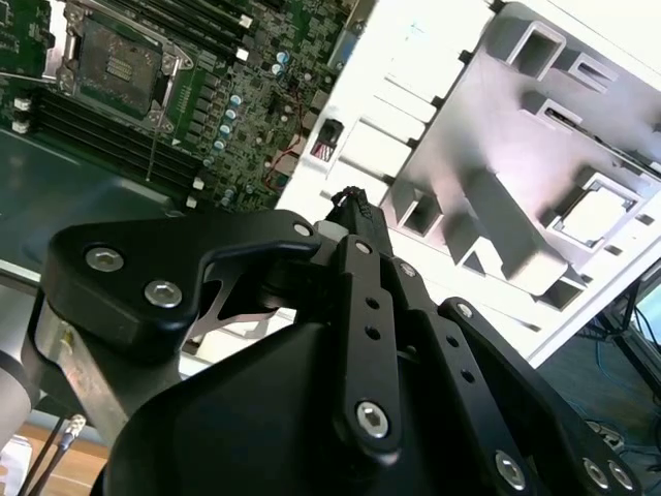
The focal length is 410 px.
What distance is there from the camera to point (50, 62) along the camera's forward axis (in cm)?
30.7

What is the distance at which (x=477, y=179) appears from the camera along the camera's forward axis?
0.369 m

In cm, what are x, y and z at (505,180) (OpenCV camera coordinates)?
(16.1, -5.9, 37.1)

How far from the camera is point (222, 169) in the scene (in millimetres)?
360

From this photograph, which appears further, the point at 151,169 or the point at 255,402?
the point at 151,169

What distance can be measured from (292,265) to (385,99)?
273 millimetres

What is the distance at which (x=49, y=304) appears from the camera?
76 millimetres

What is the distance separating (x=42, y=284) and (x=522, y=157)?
1.217 feet

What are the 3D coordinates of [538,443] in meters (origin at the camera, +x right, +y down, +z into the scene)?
(0.046, 0.043, 0.088)

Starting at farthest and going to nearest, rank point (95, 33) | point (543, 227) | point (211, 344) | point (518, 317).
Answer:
point (518, 317), point (543, 227), point (95, 33), point (211, 344)

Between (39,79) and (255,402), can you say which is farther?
(39,79)

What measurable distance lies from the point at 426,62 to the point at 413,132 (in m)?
0.057

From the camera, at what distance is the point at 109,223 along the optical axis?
0.278ft

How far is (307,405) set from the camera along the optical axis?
70 mm

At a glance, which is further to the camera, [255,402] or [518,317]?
[518,317]

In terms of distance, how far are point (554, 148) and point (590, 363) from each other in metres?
1.611

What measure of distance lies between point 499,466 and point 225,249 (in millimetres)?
69

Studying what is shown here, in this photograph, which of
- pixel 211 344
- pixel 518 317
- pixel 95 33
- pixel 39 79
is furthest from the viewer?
pixel 518 317

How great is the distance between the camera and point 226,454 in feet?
0.188

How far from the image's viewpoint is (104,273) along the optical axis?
7.4 centimetres

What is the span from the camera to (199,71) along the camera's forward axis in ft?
1.041

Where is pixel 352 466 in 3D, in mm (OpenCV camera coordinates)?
(3, 33, 60)
